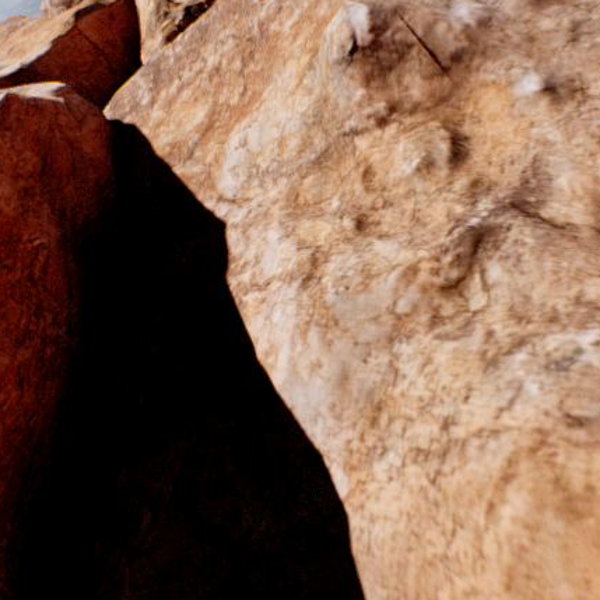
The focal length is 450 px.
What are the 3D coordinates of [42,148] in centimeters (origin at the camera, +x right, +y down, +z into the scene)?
(-899, -530, 1463)

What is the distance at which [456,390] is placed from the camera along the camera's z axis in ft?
27.6

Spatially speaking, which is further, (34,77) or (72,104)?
(34,77)

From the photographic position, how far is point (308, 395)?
10353 millimetres

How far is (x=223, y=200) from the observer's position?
15.8 metres

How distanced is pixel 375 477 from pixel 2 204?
1123cm

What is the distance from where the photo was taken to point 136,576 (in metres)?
10.4

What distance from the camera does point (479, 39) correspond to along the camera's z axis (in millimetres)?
11704

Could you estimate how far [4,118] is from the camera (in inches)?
504

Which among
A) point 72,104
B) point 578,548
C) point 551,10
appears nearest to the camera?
point 578,548

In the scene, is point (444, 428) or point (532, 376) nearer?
point (532, 376)

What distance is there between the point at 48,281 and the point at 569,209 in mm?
13843

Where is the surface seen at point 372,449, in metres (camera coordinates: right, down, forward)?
(1.38, 2.85, 9.17)

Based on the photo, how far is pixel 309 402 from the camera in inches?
405

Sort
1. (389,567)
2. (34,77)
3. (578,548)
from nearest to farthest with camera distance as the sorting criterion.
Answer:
(578,548), (389,567), (34,77)

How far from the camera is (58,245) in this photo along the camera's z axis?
14221 millimetres

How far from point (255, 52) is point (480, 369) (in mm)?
15040

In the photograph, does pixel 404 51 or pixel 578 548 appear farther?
pixel 404 51

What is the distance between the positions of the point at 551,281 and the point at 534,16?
815cm

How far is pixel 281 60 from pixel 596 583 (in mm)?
16833

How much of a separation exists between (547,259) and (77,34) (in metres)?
30.9

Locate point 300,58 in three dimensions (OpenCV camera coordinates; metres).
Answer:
(-0.01, -8.97, 15.68)

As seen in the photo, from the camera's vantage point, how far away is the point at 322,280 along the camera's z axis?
11.3 m
